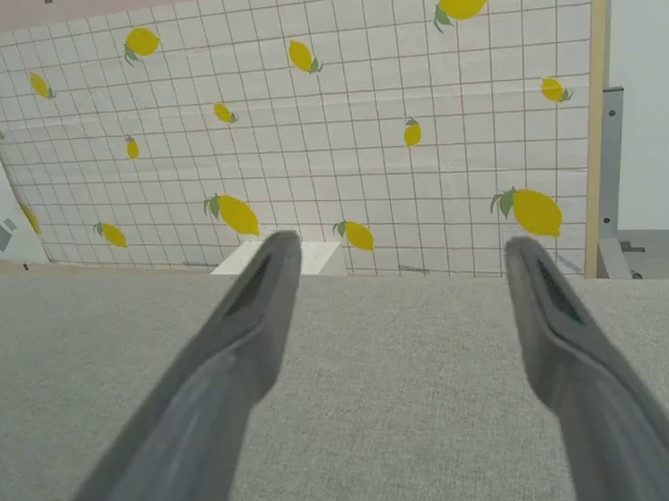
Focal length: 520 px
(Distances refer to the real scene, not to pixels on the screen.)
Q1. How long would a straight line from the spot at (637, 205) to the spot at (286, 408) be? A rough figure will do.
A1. approximately 36 inches

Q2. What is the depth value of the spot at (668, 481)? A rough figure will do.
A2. approximately 2 inches

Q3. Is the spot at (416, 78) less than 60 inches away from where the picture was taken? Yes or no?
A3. yes

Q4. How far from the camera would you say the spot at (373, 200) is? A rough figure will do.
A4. approximately 38 inches

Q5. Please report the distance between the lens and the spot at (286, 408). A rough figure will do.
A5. approximately 13 inches

